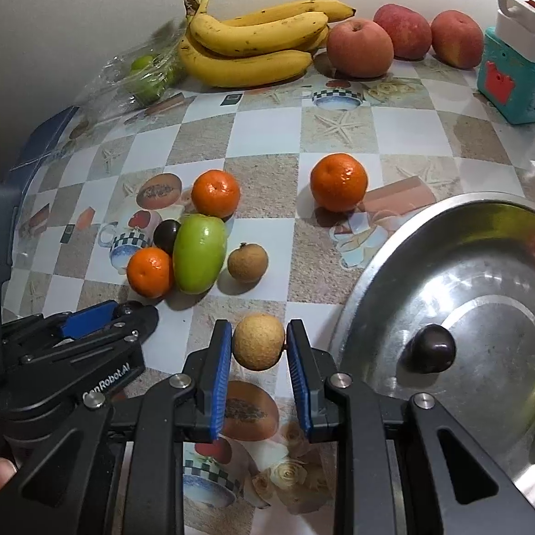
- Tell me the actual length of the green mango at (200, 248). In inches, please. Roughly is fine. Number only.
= 2
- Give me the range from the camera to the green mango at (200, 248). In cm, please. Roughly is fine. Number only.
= 18
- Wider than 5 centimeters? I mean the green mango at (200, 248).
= nope
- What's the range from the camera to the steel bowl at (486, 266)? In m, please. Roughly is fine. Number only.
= 0.15
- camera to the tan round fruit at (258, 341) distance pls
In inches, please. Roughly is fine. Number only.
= 4
